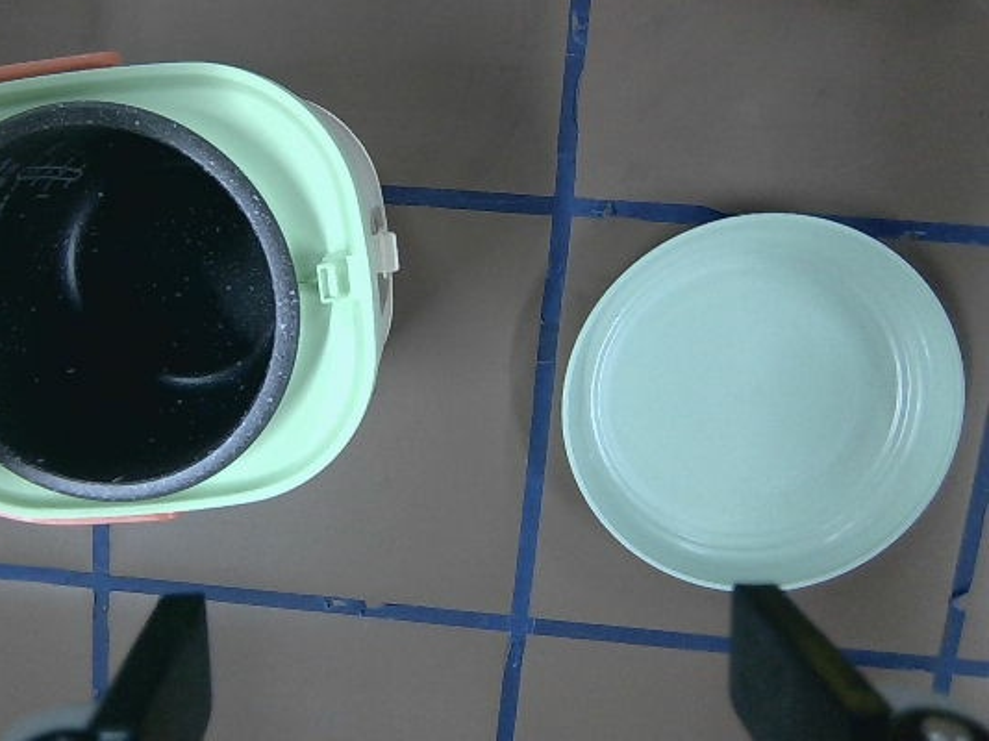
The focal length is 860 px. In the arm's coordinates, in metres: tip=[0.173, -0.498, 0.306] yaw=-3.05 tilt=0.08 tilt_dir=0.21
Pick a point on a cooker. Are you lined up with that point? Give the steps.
Cooker: pixel (121, 308)
Where the gripper would land: (471, 343)
Error right in the image ≈ -0.161 m
Error up in the image ≈ 0.031 m
Image right, in the arm's axes = (cos(yaw), sin(yaw)) = (cos(-3.05), sin(-3.05)) = (-0.996, -0.091)
Image up, in the arm's axes = (-sin(yaw), cos(yaw)) = (0.091, -0.996)
Move = error right × image right + error up × image up = -0.161 × (-0.996, -0.091) + 0.031 × (0.091, -0.996) = (0.163, -0.016) m
Target = tip + move = (0.173, -0.498) + (0.163, -0.016) = (0.336, -0.514) m
Length of the move = √(0.163² + (-0.016)²) = 0.164 m
Lined up (within 0.02 m)? 0.164 ≥ 0.02, so no
